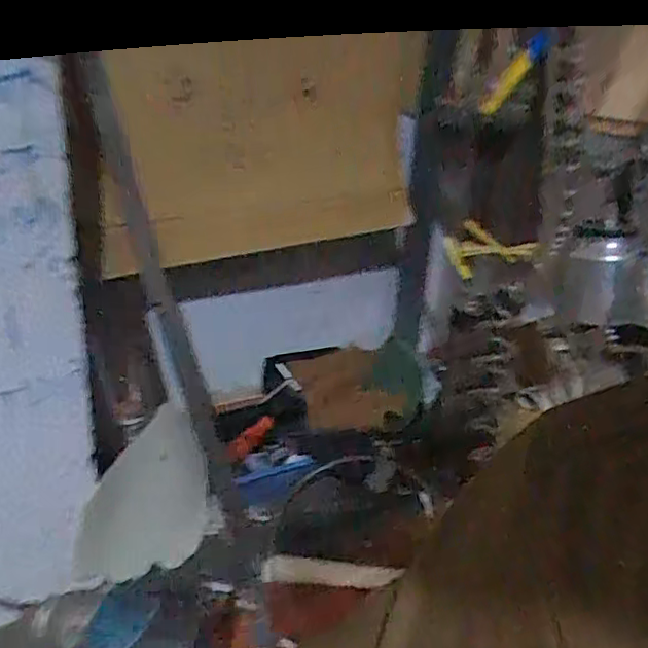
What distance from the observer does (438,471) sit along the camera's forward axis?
0.95 metres

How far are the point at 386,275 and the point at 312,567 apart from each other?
535 millimetres

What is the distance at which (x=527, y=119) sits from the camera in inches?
31.80

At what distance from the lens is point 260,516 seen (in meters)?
0.89

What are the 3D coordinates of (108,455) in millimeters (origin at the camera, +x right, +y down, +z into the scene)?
(-258, 157, 745)

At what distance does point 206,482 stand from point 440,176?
0.56m

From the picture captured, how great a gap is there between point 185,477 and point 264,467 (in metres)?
0.12

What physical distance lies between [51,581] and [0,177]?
1.506 ft

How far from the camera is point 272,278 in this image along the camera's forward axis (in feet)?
3.13

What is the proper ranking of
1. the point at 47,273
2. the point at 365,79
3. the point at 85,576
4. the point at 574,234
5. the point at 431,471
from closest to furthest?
the point at 365,79
the point at 47,273
the point at 85,576
the point at 574,234
the point at 431,471

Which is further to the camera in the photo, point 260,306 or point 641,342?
point 260,306

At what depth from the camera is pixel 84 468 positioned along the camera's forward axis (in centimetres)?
70.5

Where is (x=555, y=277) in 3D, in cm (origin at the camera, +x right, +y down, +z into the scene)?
(31.3, -6.3, 83.9)

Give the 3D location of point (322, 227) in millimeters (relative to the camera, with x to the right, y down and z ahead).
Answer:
(-2, -134, 866)

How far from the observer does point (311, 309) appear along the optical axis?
110.6 centimetres

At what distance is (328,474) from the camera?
3.035 ft

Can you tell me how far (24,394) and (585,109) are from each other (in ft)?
2.38

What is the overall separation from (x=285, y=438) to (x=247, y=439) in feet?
0.21

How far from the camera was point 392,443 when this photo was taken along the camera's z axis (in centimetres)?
95.9

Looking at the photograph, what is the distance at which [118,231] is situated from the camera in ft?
2.50

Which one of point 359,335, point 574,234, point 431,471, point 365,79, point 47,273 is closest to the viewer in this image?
point 365,79

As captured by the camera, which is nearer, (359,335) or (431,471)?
(431,471)

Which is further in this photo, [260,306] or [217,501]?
[260,306]
